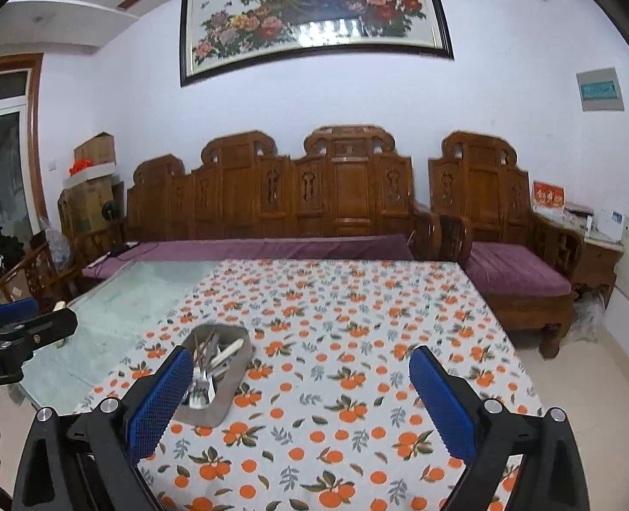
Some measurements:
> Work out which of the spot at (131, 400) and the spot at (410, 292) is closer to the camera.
the spot at (131, 400)
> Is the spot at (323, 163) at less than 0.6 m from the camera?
no
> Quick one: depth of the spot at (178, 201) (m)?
around 1.706 m
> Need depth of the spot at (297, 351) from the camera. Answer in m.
around 0.499 m
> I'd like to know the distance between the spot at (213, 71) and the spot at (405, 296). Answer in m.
around 1.820 m
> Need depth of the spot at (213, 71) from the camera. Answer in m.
around 1.424 m
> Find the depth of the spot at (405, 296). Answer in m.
around 0.670 m
